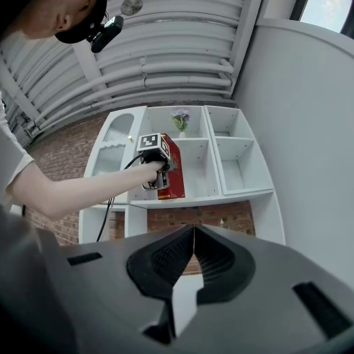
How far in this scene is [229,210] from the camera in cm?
66.3

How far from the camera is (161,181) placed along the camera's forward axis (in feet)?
1.032

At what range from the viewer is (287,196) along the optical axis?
21.04 inches

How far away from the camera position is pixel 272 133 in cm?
63.7

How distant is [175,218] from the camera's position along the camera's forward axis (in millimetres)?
682

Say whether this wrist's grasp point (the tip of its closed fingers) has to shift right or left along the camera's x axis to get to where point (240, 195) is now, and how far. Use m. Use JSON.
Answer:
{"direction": "right", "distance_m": 0.268}

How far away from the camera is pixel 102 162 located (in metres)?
0.513

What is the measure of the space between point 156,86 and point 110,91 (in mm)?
567

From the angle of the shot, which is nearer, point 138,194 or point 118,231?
point 138,194

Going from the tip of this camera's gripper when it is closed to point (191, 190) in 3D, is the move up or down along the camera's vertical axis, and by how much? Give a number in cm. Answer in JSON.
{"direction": "down", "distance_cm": 3.9}

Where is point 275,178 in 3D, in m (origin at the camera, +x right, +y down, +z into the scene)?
(0.848, 0.021, 0.676)

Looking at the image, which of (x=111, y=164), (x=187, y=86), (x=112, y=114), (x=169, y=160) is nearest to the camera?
(x=169, y=160)

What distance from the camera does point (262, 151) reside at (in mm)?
810

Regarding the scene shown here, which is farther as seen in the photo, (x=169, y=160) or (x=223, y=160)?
(x=223, y=160)

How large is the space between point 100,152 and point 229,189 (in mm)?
840

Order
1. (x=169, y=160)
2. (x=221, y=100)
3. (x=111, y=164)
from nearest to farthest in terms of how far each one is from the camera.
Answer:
(x=169, y=160), (x=111, y=164), (x=221, y=100)

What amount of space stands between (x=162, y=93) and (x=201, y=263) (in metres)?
1.617

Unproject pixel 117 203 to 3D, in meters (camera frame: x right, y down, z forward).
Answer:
(-0.261, 0.115, 0.427)

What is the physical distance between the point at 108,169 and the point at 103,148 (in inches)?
6.13

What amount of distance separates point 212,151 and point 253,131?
0.855 m

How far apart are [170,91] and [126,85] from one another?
1.745 feet

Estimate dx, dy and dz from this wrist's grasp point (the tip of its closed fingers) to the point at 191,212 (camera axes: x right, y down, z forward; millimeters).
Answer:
(88, 194, 579)

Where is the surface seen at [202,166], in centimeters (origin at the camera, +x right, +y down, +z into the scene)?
(18.1, -7.8, 73.1)

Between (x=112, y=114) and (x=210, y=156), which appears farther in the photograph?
(x=112, y=114)

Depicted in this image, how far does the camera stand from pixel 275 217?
0.375 metres

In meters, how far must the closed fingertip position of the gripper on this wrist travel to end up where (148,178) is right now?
0.197

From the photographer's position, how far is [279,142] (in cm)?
58.8
